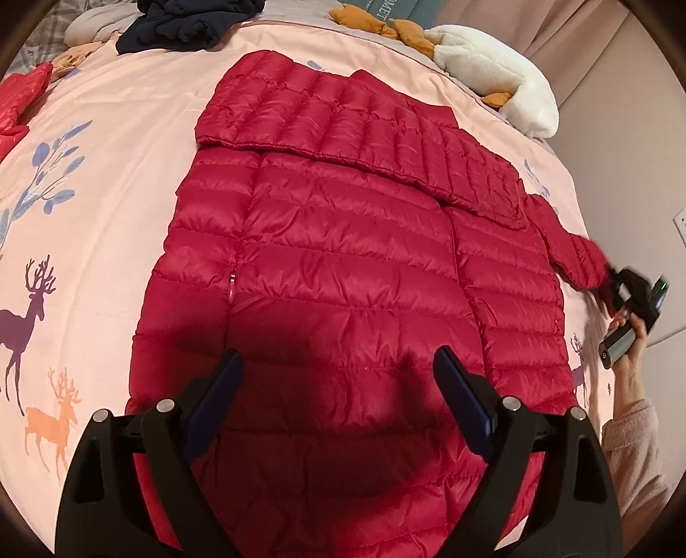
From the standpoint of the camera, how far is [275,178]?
0.165 metres

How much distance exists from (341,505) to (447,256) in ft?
0.577

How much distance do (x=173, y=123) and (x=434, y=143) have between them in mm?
279

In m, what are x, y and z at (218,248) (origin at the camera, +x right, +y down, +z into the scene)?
(-0.067, -0.017, 0.134)

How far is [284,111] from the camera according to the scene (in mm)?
190

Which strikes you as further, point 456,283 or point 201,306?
point 456,283

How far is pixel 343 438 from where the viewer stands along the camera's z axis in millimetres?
108

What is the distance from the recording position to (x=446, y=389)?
0.096 meters

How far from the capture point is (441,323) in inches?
5.92

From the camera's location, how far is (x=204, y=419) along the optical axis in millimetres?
69

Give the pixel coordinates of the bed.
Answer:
[107,180]

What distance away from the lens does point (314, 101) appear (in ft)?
0.684

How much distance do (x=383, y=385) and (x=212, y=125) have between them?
0.717ft

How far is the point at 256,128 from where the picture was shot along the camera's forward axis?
0.177 m

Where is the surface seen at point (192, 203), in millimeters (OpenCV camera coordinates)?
(-88, -46, 136)

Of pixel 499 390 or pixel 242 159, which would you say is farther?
pixel 242 159

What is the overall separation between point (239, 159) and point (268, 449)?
185mm

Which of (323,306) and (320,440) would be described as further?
(323,306)
